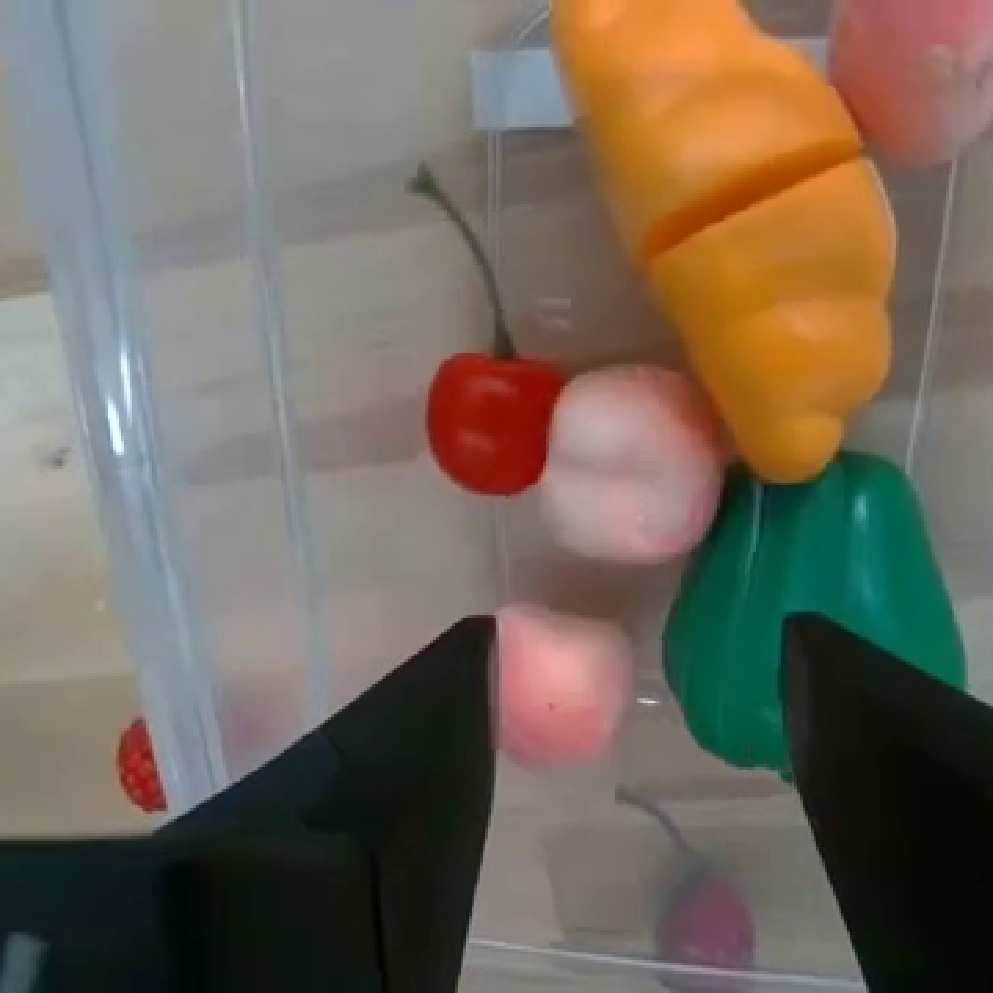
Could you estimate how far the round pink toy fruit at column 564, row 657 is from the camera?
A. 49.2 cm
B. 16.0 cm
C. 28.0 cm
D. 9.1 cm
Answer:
B.
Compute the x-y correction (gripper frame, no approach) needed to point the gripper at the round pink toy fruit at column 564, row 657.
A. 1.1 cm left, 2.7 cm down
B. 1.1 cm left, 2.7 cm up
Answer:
A.
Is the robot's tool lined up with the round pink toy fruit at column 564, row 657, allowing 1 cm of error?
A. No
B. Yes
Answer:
A.
